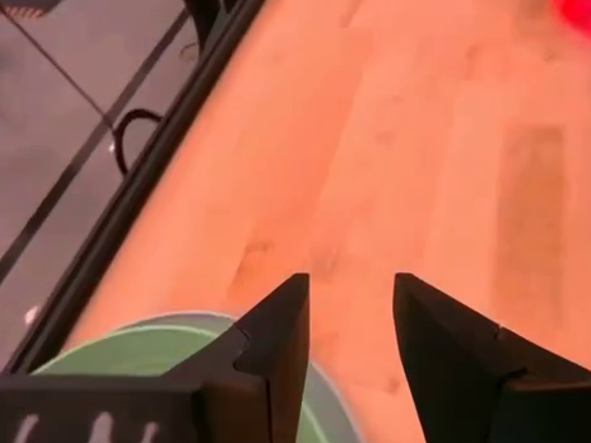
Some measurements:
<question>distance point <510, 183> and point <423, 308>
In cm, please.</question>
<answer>28.7 cm</answer>
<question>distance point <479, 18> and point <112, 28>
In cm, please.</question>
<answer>235.2 cm</answer>
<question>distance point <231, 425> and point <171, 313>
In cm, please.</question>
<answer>27.9 cm</answer>
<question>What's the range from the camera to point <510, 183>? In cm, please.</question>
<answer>32.4 cm</answer>
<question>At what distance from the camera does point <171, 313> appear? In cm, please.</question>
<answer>30.5 cm</answer>
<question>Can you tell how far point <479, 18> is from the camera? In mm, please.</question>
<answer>440 mm</answer>
